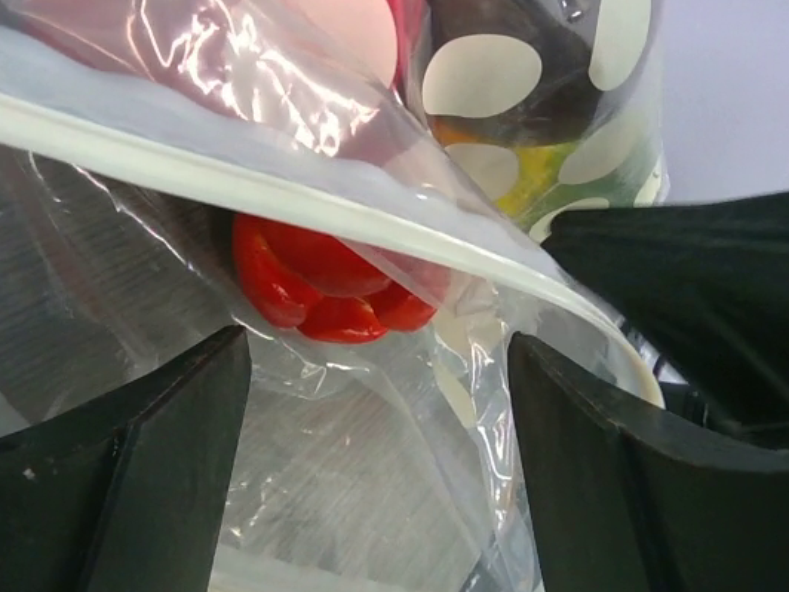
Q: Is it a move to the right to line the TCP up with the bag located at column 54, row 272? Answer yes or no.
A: No
